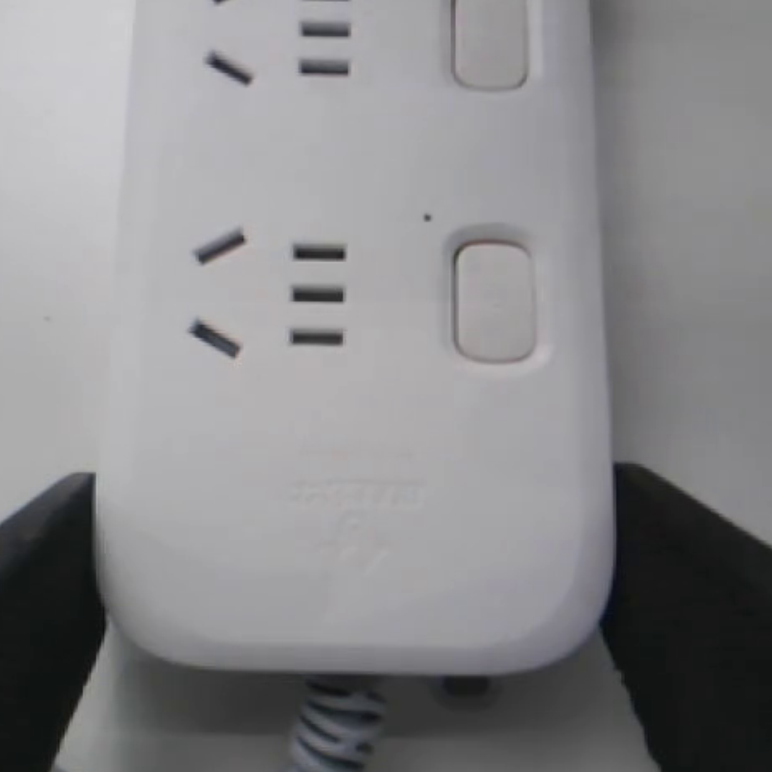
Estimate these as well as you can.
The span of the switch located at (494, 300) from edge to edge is 1 cm.
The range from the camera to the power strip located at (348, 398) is 11 cm.
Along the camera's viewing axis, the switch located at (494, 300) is 11 cm out.
